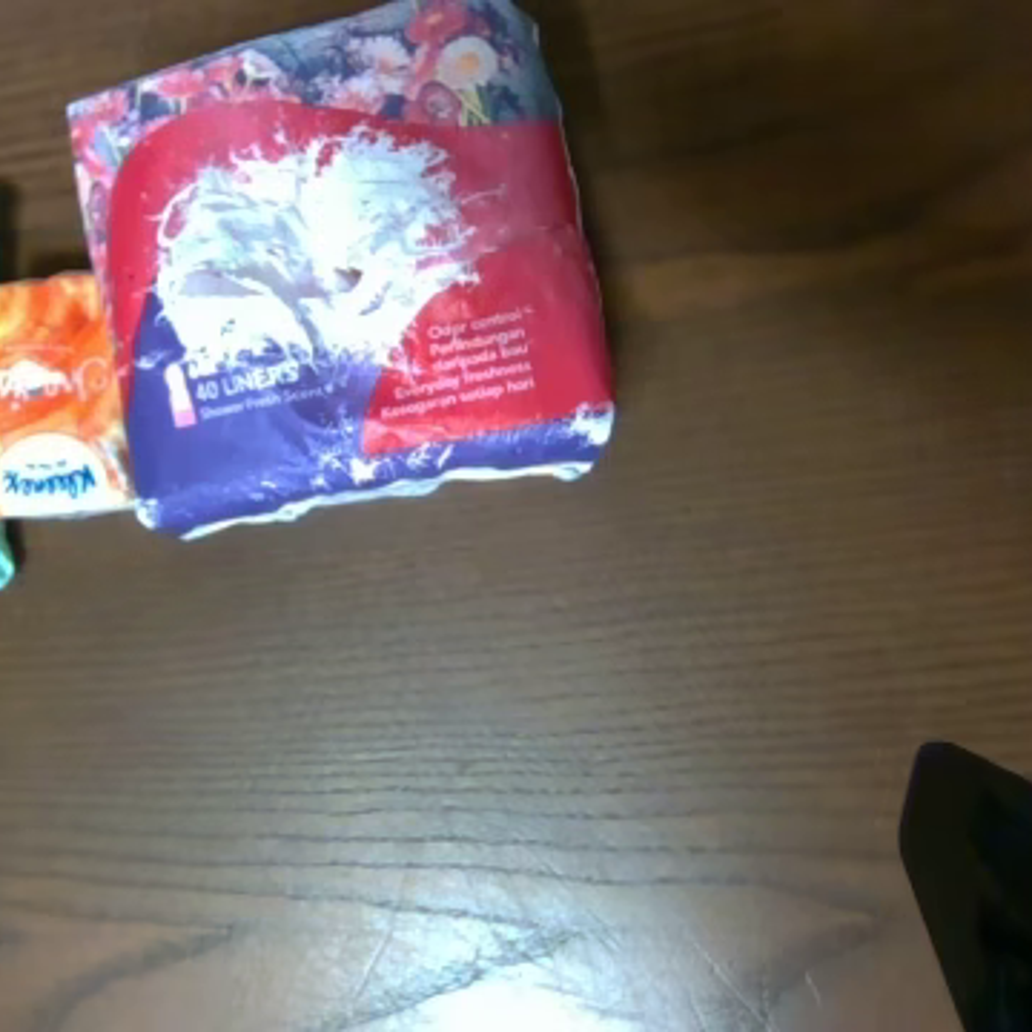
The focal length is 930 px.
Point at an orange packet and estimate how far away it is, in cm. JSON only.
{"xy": [50, 442], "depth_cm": 27.5}
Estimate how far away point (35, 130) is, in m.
0.314
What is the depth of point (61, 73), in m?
0.312
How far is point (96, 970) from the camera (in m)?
0.312
